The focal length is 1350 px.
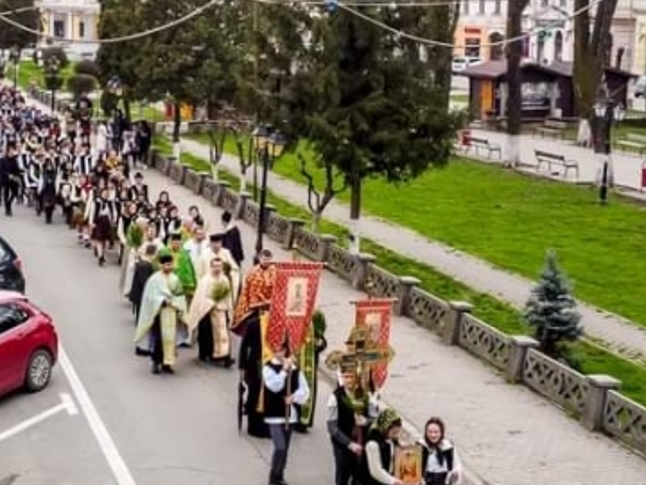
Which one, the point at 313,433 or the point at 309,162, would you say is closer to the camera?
the point at 313,433

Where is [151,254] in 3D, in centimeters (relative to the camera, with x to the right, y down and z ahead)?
(-244, 17, 1914)

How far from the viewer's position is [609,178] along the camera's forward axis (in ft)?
118

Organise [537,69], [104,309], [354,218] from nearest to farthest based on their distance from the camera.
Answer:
[104,309] → [354,218] → [537,69]

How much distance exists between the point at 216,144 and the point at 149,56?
4074mm

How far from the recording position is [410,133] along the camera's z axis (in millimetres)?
23757

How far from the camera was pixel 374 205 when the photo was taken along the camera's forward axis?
3379 cm

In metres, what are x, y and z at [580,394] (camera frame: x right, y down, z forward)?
(3.03, 1.78, 15.85)

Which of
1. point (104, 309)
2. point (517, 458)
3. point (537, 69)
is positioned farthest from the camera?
point (537, 69)

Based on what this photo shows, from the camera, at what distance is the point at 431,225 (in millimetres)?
30748

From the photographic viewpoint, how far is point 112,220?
25.1 metres

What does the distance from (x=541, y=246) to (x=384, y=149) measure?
5.89 metres

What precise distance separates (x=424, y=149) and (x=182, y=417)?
967 centimetres

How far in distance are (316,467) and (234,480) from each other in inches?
39.0

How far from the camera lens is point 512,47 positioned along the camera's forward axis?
4575 centimetres

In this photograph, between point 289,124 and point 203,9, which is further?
point 203,9

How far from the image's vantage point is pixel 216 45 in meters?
38.6

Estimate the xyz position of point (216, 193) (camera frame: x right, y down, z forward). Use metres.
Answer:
(-2.62, -1.21, 32.95)

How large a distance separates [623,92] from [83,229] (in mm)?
33423

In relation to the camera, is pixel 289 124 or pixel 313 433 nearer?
pixel 313 433

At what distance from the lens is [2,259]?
20069 mm

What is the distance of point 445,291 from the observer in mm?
22996

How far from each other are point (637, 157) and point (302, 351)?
33.2 m
